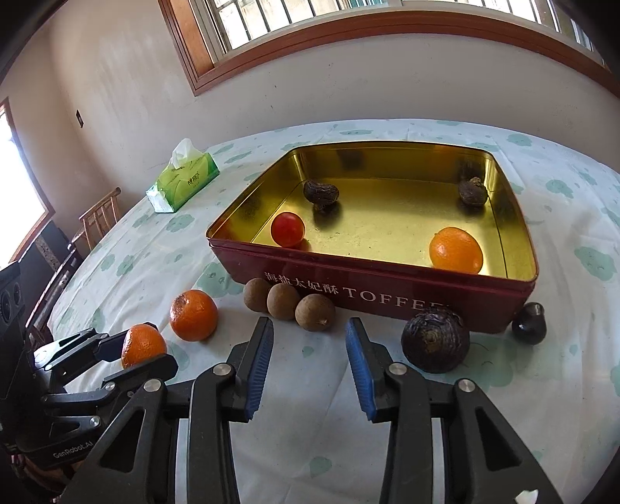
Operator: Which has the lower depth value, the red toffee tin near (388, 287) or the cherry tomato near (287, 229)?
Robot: the red toffee tin
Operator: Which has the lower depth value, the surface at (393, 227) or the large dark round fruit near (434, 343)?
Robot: the large dark round fruit near (434, 343)
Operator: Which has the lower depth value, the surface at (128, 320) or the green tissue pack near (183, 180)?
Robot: the surface at (128, 320)
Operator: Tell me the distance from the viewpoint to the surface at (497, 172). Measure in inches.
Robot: 6.1 inches
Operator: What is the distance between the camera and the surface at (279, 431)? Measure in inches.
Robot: 4.5 inches
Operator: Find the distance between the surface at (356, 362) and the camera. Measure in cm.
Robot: 9.2 centimetres
